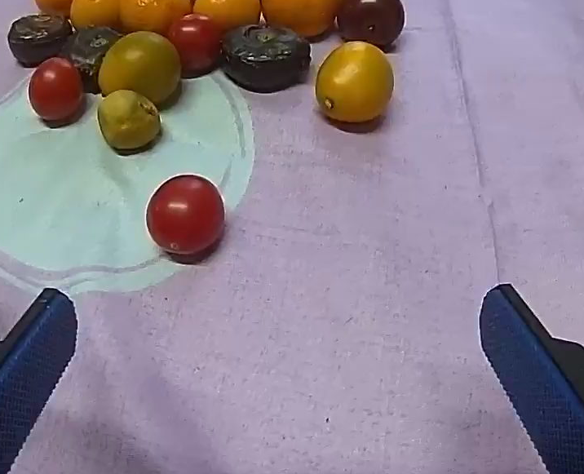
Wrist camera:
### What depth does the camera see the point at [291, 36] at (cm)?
24.4 centimetres

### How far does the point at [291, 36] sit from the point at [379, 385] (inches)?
6.9 inches

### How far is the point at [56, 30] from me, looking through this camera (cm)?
25.7 centimetres

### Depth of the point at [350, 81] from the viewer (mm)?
215 millimetres

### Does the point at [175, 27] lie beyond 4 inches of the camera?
Yes

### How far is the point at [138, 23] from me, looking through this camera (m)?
0.248 metres

